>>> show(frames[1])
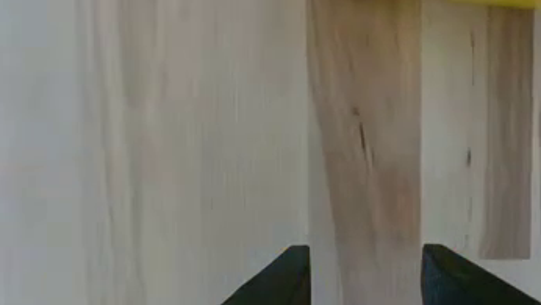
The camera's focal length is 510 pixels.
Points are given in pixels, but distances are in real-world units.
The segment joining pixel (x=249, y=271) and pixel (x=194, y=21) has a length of 98 millimetres.
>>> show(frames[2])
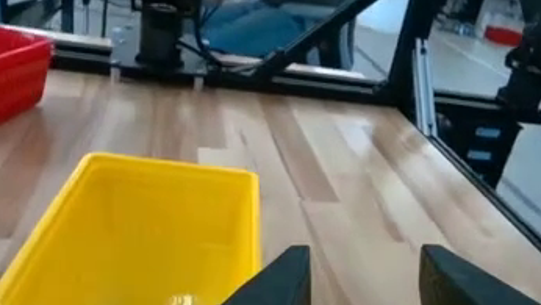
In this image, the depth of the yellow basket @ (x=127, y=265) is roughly 344 millimetres.
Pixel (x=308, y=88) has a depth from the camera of 751 millimetres.
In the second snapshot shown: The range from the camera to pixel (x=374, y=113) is 749 millimetres.
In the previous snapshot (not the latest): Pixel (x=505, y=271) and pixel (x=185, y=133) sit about 136 millimetres from each other.
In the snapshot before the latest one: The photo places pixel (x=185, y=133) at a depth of 199 millimetres.
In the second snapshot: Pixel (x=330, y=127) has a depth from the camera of 659 millimetres.
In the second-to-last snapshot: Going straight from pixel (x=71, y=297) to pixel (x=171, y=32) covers 110 millimetres.
